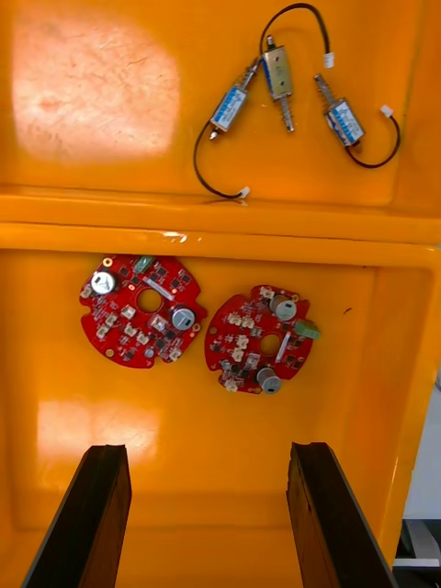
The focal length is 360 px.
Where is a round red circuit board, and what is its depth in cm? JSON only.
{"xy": [117, 325], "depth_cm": 27.3}
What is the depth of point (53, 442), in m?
0.310
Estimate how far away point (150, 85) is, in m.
0.248
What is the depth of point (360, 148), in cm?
26.5
